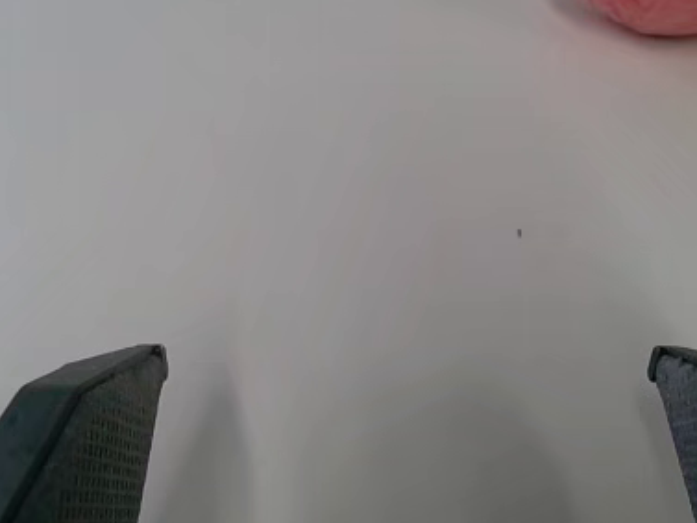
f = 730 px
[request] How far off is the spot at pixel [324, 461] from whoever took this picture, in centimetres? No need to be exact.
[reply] 11 cm
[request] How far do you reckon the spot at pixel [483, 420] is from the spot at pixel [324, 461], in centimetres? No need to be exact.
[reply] 3 cm
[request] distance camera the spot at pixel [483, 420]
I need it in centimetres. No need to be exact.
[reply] 12 cm
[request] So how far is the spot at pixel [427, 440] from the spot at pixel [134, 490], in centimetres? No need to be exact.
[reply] 5 cm
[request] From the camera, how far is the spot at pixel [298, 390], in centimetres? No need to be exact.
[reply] 12 cm
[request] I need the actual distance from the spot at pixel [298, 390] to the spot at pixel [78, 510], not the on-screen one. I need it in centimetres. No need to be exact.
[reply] 5 cm
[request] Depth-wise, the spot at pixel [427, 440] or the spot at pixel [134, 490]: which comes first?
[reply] the spot at pixel [134, 490]
